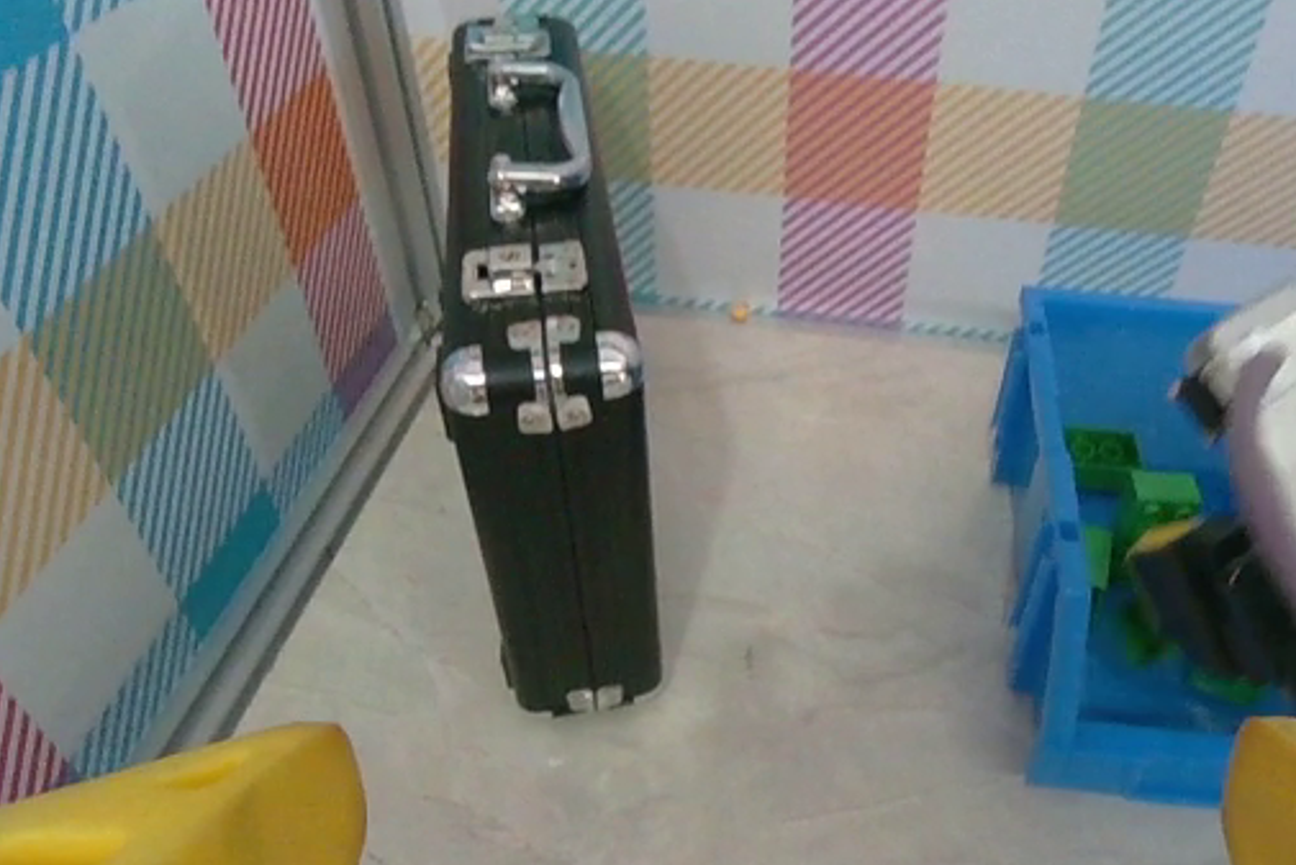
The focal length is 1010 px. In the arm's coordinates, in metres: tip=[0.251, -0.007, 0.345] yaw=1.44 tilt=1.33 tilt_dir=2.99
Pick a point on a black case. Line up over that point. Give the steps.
Black case: at (537, 352)
Spot straight below the gripper: below the picture
Offset right in the picture ≈ -0.071 m
Offset up in the picture ≈ 0.204 m
Picture right, in the arm's axes = (cos(yaw), sin(yaw)) = (cos(1.44), sin(1.44)) = (0.130, 0.991)
Picture up, in the arm's axes = (-sin(yaw), cos(yaw)) = (-0.991, 0.130)
Move = offset right × picture right + offset up × picture up = -0.071 × (0.130, 0.991) + 0.204 × (-0.991, 0.130) = (-0.211, -0.044) m
New position = tip + move = (0.251, -0.007) + (-0.211, -0.044) = (0.040, -0.051) m
Distance to move = √((-0.211)² + (-0.044)²) = 0.216 m
Lined up already (within 0.02 m)? 0.216 ≥ 0.02, so no
